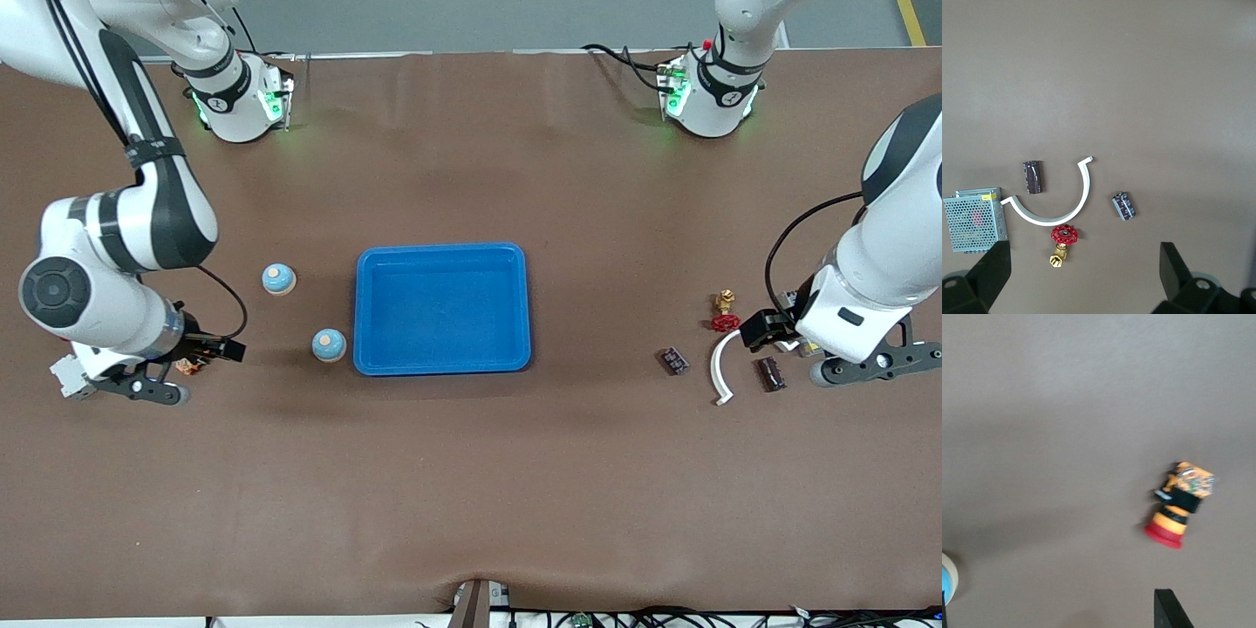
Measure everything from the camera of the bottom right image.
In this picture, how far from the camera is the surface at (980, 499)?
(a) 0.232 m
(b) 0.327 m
(b) 0.327 m
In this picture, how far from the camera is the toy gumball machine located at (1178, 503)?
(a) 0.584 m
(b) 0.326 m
(b) 0.326 m
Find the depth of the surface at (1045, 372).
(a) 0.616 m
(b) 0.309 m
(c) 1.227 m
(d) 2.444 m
(b) 0.309 m
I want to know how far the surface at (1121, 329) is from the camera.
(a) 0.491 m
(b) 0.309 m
(b) 0.309 m
